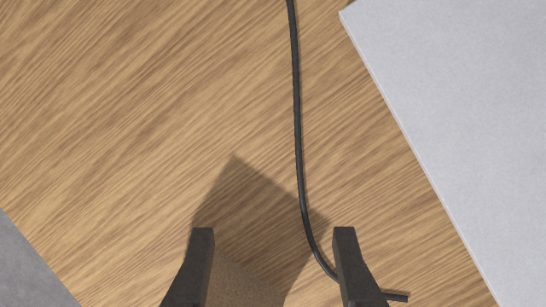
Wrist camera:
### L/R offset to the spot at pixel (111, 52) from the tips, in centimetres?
13.1 centimetres to the left.

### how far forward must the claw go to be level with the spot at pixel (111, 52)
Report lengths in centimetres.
20.4 centimetres.

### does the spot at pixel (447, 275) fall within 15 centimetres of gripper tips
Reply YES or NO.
NO.

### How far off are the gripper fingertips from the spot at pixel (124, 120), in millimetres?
228 millimetres.

